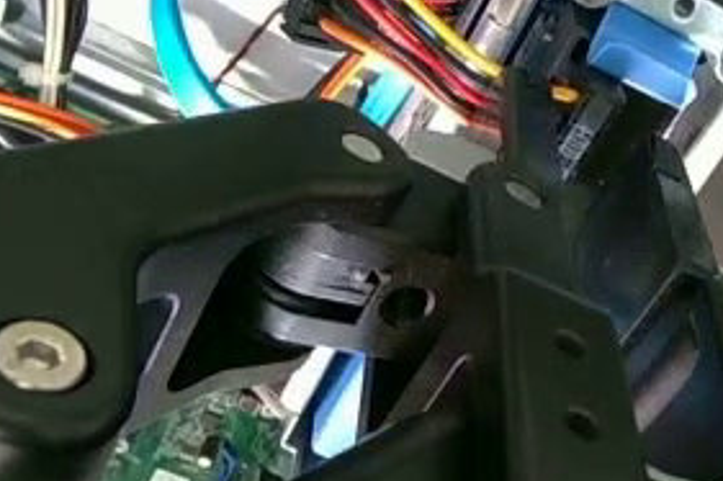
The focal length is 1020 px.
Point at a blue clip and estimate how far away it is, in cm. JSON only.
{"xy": [634, 50], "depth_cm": 15.0}
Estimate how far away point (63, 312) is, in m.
0.07
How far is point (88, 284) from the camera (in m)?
0.08
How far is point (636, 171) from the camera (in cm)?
15.3
